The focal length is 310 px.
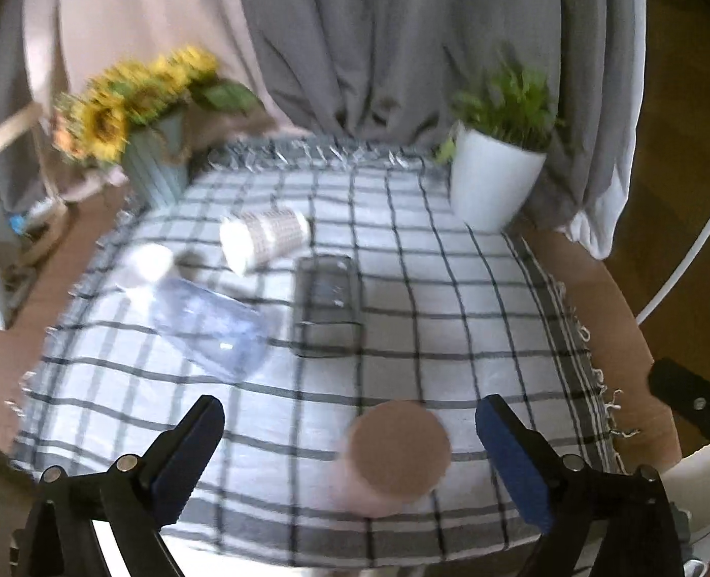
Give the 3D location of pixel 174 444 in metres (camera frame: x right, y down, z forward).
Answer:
(-0.052, 0.044, 0.070)

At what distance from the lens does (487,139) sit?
0.35 m

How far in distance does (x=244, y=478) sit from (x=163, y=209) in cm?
45.3

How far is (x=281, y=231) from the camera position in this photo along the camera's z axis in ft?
1.14

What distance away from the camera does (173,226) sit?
0.42 metres

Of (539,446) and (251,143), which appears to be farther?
(251,143)

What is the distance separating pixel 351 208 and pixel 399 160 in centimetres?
17.7

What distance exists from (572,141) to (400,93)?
0.29 meters

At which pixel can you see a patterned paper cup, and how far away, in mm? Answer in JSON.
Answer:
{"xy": [264, 237], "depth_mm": 334}

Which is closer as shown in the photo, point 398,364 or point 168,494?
point 168,494

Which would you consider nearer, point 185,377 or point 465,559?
point 465,559

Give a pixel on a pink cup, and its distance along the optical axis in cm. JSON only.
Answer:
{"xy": [393, 455], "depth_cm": 14.2}

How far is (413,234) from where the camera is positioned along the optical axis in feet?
1.42

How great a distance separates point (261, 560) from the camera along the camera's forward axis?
0.16 m

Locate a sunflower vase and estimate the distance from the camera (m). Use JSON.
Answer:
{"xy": [150, 163], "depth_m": 0.387}

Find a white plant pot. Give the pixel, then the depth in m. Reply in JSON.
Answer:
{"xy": [495, 183], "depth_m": 0.390}

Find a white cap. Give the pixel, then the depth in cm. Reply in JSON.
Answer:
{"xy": [152, 263], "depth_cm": 29.5}

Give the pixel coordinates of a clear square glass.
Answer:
(328,305)

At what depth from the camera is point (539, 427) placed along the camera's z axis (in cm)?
25.0

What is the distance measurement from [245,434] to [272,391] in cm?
4.7

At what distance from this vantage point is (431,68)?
40.1cm

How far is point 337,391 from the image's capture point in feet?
0.89

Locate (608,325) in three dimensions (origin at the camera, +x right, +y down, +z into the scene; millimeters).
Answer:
(383, 48, 353)
